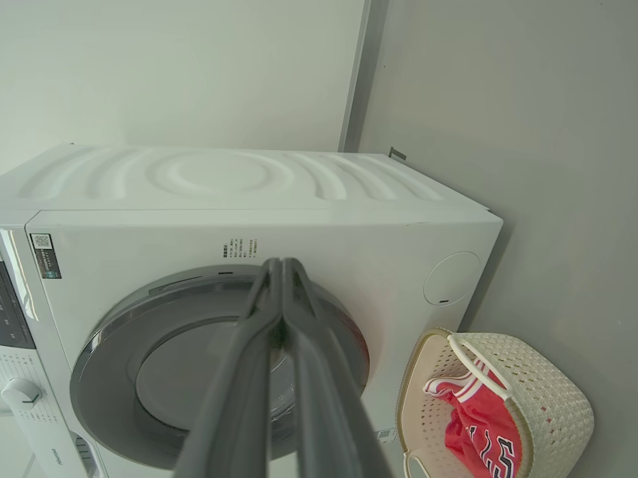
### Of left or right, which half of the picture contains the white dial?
left

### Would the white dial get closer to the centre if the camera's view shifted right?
no

